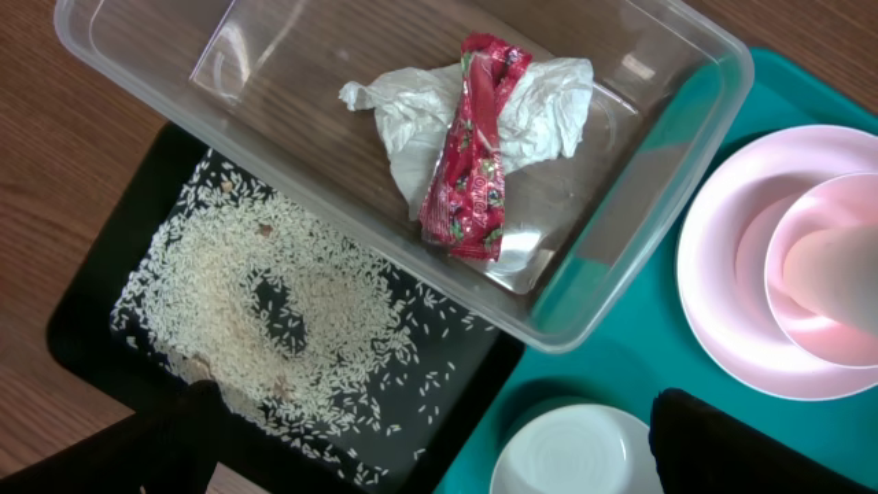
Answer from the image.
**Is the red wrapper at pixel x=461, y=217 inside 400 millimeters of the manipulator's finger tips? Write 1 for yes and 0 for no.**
1

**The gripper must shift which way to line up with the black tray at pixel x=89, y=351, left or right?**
left

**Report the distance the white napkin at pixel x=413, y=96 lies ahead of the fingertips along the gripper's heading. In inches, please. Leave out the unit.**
7.9

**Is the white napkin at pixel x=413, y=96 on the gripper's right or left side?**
left

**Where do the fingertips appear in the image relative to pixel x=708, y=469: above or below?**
above

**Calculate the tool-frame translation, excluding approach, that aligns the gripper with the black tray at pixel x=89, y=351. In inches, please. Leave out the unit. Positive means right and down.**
[-9.8, 5.2]

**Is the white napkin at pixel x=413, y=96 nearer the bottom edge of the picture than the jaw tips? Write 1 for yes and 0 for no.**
0

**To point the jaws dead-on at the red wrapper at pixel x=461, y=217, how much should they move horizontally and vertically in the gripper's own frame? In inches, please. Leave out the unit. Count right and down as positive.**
[0.5, 1.2]

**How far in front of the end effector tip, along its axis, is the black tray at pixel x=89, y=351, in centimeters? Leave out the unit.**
17.7

